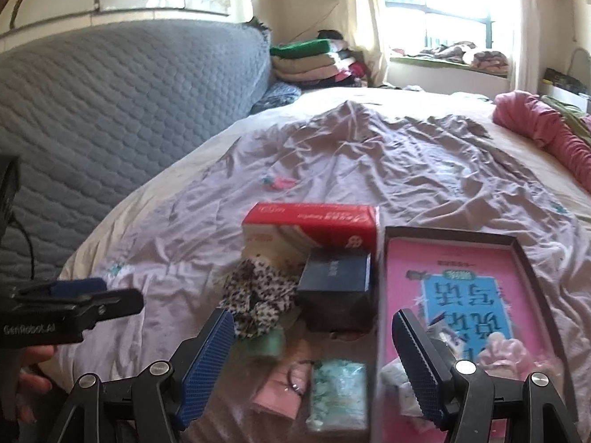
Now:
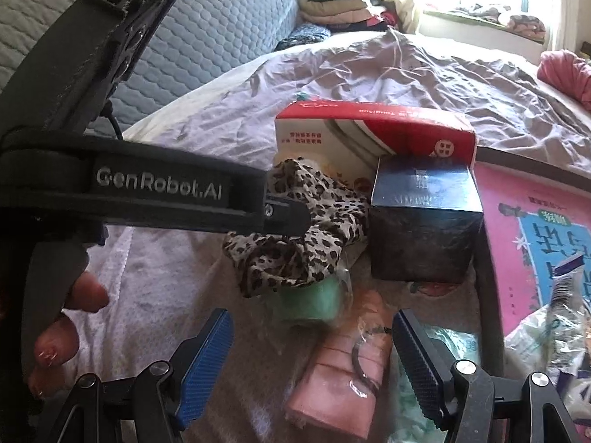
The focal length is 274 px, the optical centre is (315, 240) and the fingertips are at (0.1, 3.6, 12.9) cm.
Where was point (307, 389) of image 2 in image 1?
[263, 393]
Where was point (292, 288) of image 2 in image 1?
[251, 339]
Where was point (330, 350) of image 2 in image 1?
[276, 372]
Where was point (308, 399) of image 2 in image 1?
[263, 398]
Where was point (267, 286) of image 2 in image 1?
[238, 338]
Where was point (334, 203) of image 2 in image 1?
[278, 287]
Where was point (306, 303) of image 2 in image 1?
[262, 346]
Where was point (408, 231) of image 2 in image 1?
[323, 304]
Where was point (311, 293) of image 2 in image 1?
[265, 341]
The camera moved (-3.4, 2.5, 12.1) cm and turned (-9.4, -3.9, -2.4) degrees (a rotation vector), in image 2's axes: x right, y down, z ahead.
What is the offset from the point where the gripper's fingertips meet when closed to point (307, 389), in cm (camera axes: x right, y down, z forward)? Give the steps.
Match in image 1: (263, 393)
Lens distortion: too large to triangulate
Depth by eye ≈ 12.5 cm
Right of the camera ≈ -0.4 cm
Down from the camera ≈ 7.6 cm
Offset = (right, down, depth) - fingertips = (-0.4, 7.6, 12.5) - (0.1, 3.6, 12.9) = (-0.5, 4.0, -0.4) cm
Between the fingers? no
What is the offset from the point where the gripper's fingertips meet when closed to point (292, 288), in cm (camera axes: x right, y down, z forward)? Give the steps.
Match in image 1: (251, 339)
Lens distortion: too large to triangulate
Depth by eye ≈ 14.3 cm
Right of the camera = (x - centre x) · depth / focal length = (292 - 315) · 14.3 / 274 = -1.2 cm
Down from the camera = (y - centre y) · depth / focal length = (288 - 240) · 14.3 / 274 = 2.5 cm
Offset = (right, down, depth) - fingertips = (-1.2, 2.5, 14.3) - (0.1, 3.6, 12.9) = (-1.3, -1.1, 1.4) cm
Between the fingers? no
